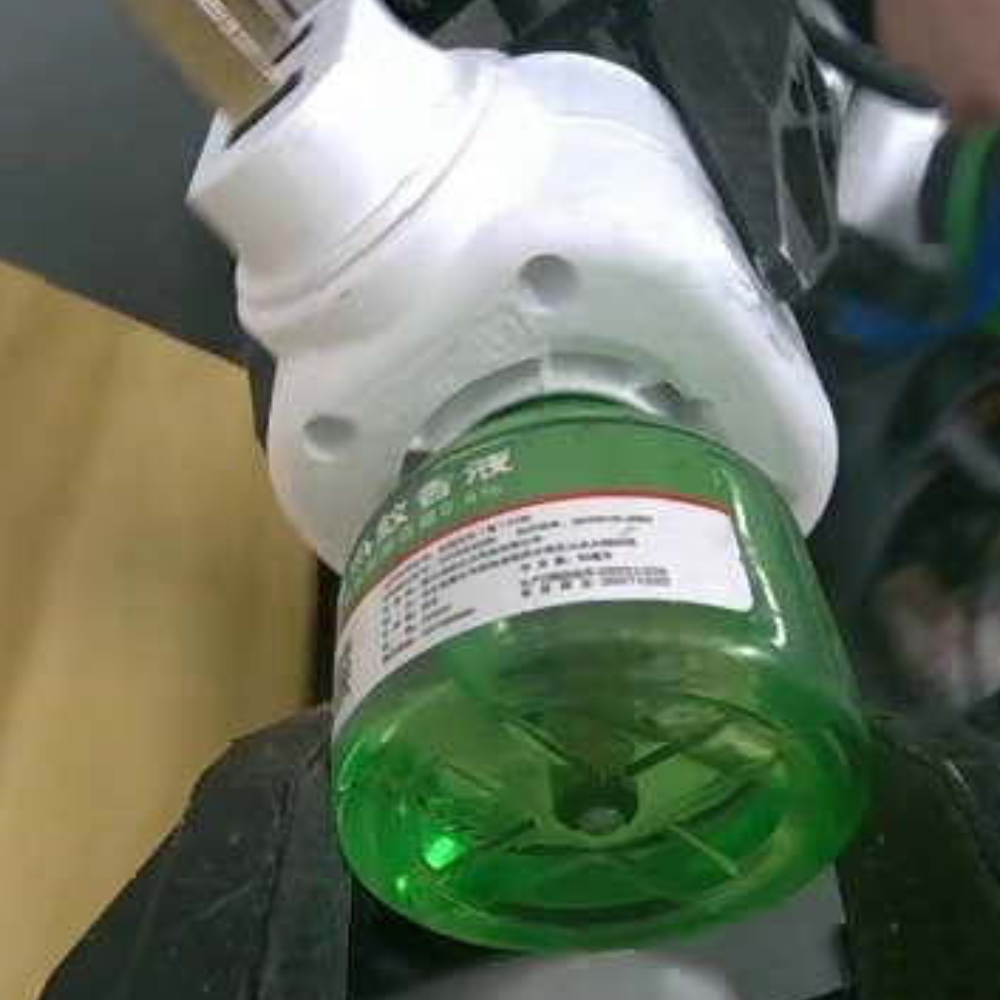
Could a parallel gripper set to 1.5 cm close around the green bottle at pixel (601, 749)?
No.
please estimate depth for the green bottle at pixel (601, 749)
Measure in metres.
0.082
